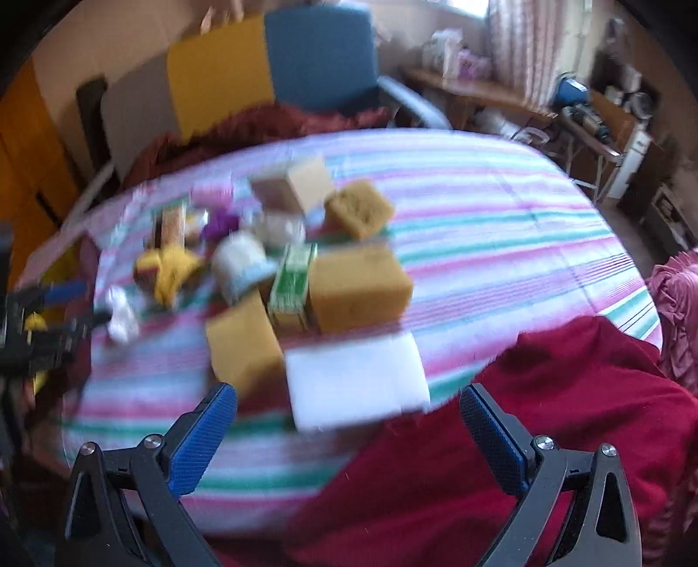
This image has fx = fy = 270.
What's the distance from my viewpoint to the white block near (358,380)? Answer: 183 mm
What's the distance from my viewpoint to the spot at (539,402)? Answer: 170 mm
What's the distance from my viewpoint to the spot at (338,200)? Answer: 283 mm
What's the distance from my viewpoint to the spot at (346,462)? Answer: 175 mm
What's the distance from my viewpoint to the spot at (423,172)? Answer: 360 mm
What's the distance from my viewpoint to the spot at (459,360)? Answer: 212 mm
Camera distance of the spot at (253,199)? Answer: 342 mm
